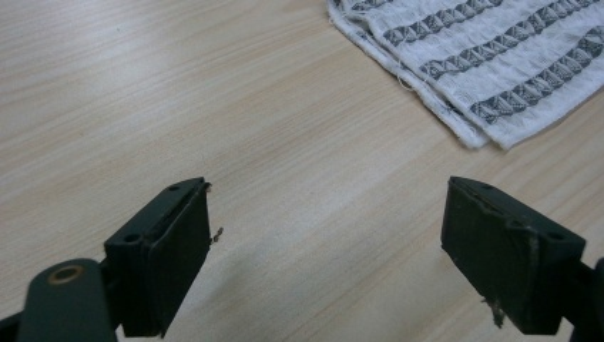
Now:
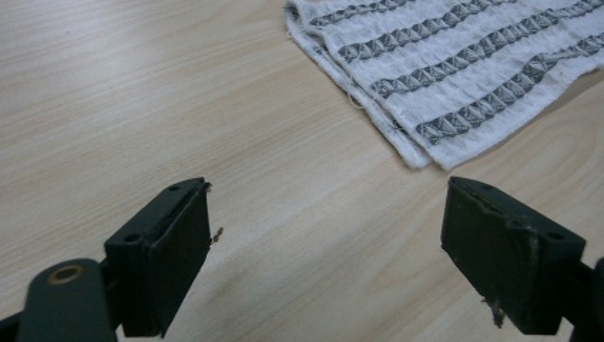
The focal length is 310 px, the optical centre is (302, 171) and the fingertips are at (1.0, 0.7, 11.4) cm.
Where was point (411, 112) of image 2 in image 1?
[464, 92]
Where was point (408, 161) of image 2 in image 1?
[464, 141]
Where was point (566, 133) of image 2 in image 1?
out of view
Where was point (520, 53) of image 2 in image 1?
[573, 27]
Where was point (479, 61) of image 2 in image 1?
[530, 39]
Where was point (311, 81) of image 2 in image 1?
[358, 66]
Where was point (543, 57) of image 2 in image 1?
[600, 30]
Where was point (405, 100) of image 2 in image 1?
[457, 80]
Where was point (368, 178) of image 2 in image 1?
[426, 159]
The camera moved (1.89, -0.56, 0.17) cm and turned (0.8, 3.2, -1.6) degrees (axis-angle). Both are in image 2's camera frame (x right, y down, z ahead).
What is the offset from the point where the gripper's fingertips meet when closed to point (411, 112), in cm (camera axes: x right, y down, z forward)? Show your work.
In image 1: (464, 92)
Lens distortion: small
With the camera's turn undone = (464, 92) rotated by (-0.8, -3.2, 1.6) degrees = (444, 103)
Shift in x = 444 - 411 = 33 px
Pixels from centre = 444 - 302 = 142 px
Depth = (focal length · move right - pixels from centre · move ahead) / shift = (310 · 1.89 - 142 · 0.17) / 33 = (585.9 - 24.14) / 33 = 561.76 / 33 = 17.0 cm
Right of the camera = (x - centre x) · depth / focal length = (411 - 302) · 17.0 / 310 = 6.0 cm
Down from the camera = (y - centre y) · depth / focal length = (112 - 171) · 17.0 / 310 = -3.2 cm
From the fingertips = (right, down, depth) - fingertips = (6.0, -3.2, 17.0) - (1.0, 0.7, 11.4) = (5.0, -3.9, 5.6) cm
Would closing now pinch that exact spot? no
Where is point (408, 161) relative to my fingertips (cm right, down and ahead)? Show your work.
In image 1: (464, 141)
Lens distortion: small
With the camera's turn undone = (464, 141) rotated by (-0.8, -3.2, 1.6) degrees = (443, 150)
Shift in x = 443 - 408 = 35 px
Pixels from centre = 443 - 302 = 141 px
Depth = (focal length · move right - pixels from centre · move ahead) / shift = (310 · 1.89 - 141 · 0.17) / 35 = (585.9 - 23.97) / 35 = 561.93 / 35 = 16.1 cm
Right of the camera = (x - centre x) · depth / focal length = (408 - 302) · 16.1 / 310 = 5.5 cm
Down from the camera = (y - centre y) · depth / focal length = (161 - 171) · 16.1 / 310 = -0.5 cm
From the fingertips = (right, down, depth) - fingertips = (5.5, -0.5, 16.1) - (1.0, 0.7, 11.4) = (4.5, -1.2, 4.7) cm
Would closing now pinch that exact spot? no
